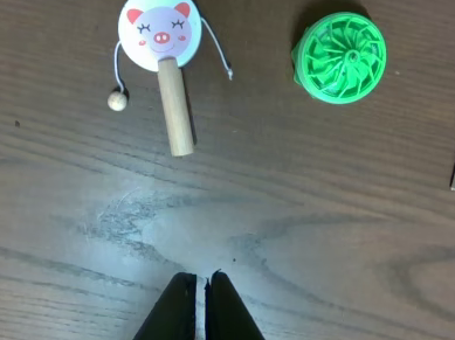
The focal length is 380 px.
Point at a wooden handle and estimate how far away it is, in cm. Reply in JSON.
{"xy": [170, 71], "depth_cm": 22.8}
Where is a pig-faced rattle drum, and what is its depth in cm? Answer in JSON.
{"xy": [161, 22], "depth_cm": 22.5}
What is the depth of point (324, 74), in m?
0.218
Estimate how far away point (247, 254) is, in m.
0.267
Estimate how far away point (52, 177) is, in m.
0.253
